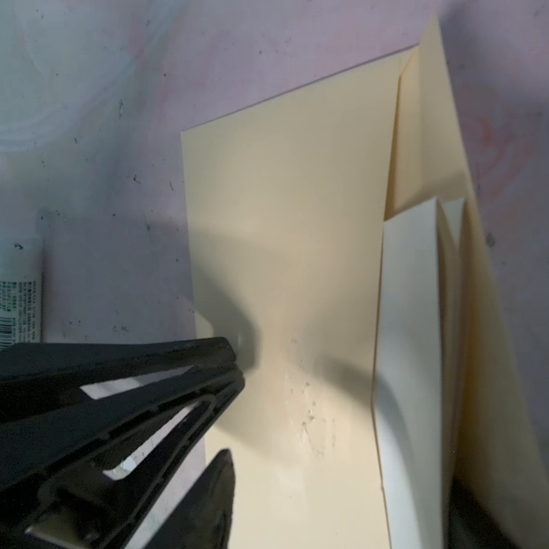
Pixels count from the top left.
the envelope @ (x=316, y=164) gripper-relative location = 0 cm right, then 7 cm up, then 6 cm forward
